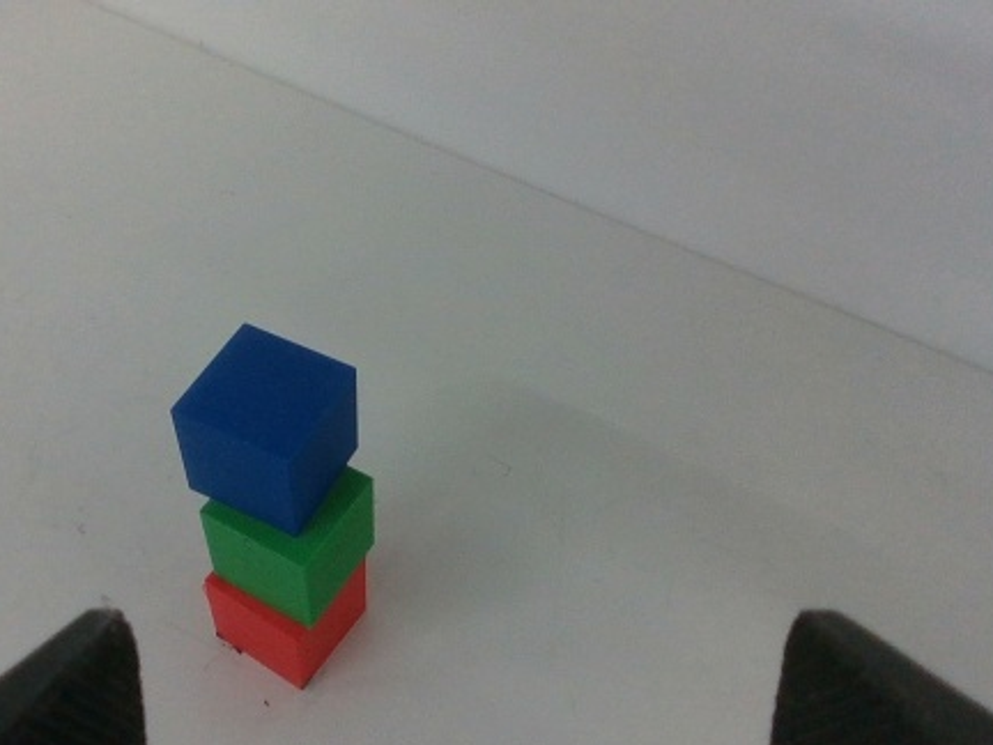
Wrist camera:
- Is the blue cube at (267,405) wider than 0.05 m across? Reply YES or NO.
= YES
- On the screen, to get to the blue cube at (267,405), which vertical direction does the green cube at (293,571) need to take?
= up
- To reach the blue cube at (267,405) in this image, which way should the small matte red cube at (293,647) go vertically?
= up
